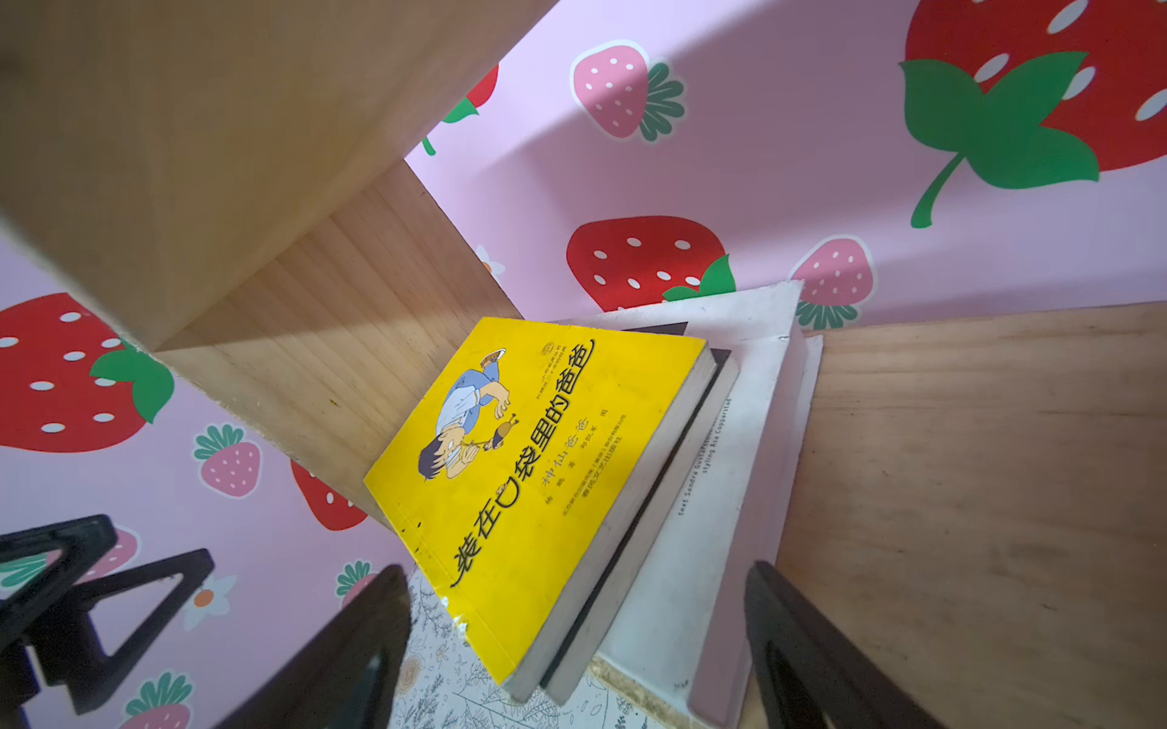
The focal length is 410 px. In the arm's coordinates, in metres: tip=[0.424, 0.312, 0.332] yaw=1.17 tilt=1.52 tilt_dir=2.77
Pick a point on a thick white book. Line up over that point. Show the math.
Thick white book: at (674, 639)
Where the gripper would land: (684, 702)
Gap right in the picture ≈ 0.002 m
Gap up in the picture ≈ 0.015 m
Picture right, in the arm's axes = (cos(yaw), sin(yaw)) = (cos(1.17), sin(1.17)) = (0.390, 0.921)
Picture up, in the arm's axes = (-sin(yaw), cos(yaw)) = (-0.921, 0.390)
Move = gap right × picture right + gap up × picture up = 0.002 × (0.390, 0.921) + 0.015 × (-0.921, 0.390) = (-0.013, 0.008) m
New position = tip + move = (0.424, 0.312) + (-0.013, 0.008) = (0.411, 0.320) m
Distance to move = √((-0.013)² + 0.008²) = 0.015 m
Lined up before moving (within 0.02 m)? 0.015 < 0.02, so yes
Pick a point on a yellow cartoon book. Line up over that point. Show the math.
Yellow cartoon book: at (512, 477)
Where the gripper would land: (684, 702)
Gap right in the picture ≈ -0.054 m
Gap up in the picture ≈ 0.088 m
Picture right, in the arm's axes = (cos(yaw), sin(yaw)) = (cos(1.17), sin(1.17)) = (0.390, 0.921)
Picture up, in the arm's axes = (-sin(yaw), cos(yaw)) = (-0.921, 0.390)
Move = gap right × picture right + gap up × picture up = -0.054 × (0.390, 0.921) + 0.088 × (-0.921, 0.390) = (-0.102, -0.015) m
New position = tip + move = (0.424, 0.312) + (-0.102, -0.015) = (0.322, 0.297) m
Distance to move = √((-0.102)² + (-0.015)²) = 0.103 m
Lined up before moving (within 0.02 m)? 0.103 ≥ 0.02, so no
